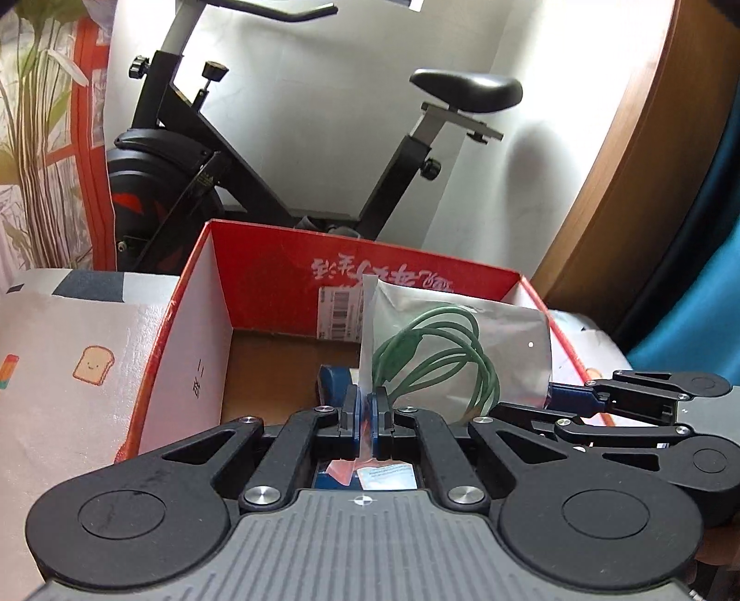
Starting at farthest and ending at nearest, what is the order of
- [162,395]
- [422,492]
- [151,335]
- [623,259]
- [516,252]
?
[516,252] > [623,259] > [151,335] > [162,395] > [422,492]

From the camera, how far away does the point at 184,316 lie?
196mm

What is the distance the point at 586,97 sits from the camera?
48.7cm

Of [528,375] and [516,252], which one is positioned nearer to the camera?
[528,375]

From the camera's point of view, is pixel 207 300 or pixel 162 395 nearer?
pixel 162 395

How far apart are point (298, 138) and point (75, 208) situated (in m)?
0.662

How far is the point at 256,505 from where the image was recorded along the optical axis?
56 millimetres

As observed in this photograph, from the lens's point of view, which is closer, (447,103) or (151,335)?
(151,335)

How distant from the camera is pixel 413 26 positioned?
713mm

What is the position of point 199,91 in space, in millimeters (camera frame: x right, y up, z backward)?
(-336, 448, -539)

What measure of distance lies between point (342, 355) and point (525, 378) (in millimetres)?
198

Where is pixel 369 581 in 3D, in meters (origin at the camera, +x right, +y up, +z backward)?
(0.001, -0.039, -0.039)

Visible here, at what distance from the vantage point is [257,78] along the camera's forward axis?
29.85 inches

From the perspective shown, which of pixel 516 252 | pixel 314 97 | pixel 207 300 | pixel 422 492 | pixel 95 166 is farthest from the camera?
pixel 314 97

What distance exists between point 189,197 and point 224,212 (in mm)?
110

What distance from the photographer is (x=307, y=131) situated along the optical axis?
0.892 m

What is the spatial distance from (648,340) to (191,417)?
2.237 feet

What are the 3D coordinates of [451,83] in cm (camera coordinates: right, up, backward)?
(17.9, 47.2, -58.7)

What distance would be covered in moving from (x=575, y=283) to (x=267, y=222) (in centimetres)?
68.7

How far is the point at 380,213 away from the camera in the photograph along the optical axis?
804 mm

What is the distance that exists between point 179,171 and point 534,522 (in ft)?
2.613

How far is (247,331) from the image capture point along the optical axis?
32.8 cm

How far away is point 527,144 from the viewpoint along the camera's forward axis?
687mm
